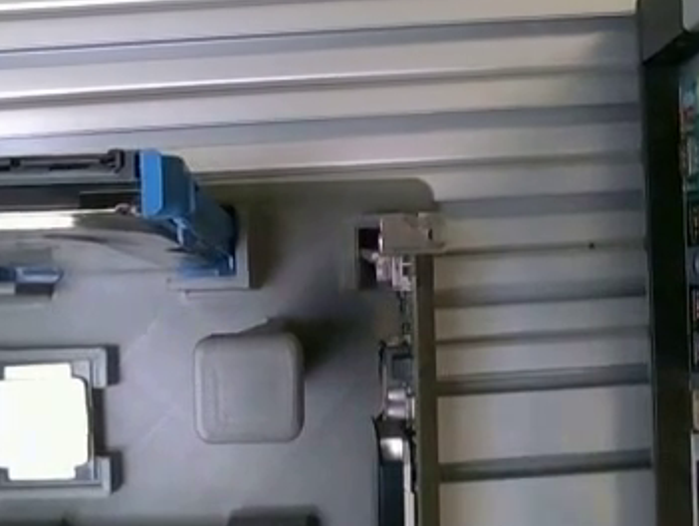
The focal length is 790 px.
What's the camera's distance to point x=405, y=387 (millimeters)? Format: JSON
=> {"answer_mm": 276}
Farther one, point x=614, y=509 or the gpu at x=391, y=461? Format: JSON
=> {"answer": "point x=614, y=509"}
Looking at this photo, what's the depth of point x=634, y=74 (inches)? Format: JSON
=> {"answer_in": 14.1}
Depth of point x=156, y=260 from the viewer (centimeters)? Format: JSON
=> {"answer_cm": 29.2}
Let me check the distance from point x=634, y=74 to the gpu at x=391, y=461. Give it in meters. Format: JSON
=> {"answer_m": 0.208}
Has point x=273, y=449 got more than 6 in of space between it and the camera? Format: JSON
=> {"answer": true}
